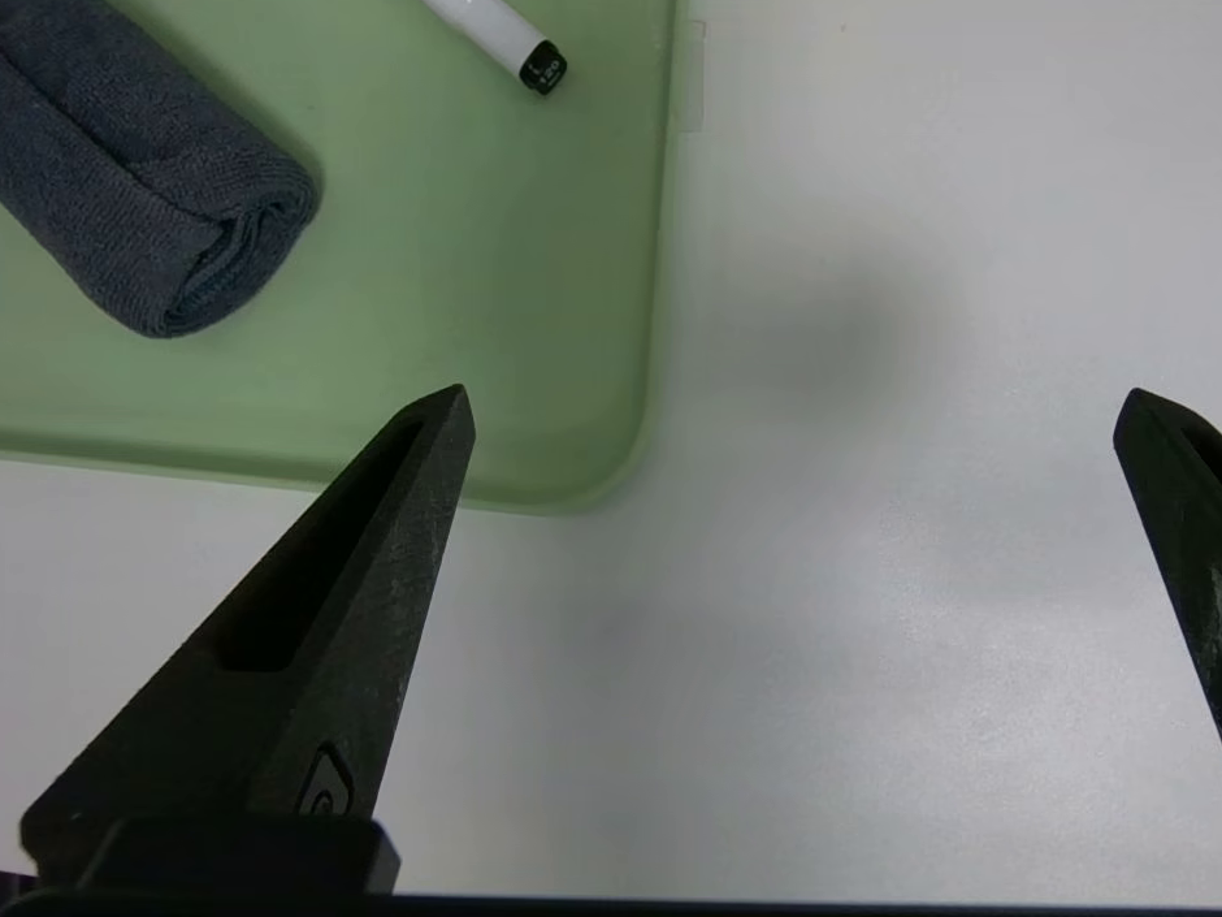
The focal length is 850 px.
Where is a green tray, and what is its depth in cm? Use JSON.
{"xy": [467, 275], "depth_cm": 24.5}
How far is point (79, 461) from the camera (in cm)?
26.5
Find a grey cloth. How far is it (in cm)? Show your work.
Pixel: (167, 203)
Edges: (8, 207), (151, 40)
Size in pixels = √((151 − 8)² + (207 − 40)²) = 220 px
Real size ≈ 5.7 cm
Distance = focal length × real size / size in pixels = 850 × 5.7 / 220 = 22.0 cm
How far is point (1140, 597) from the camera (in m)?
0.230
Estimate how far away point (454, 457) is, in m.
0.113
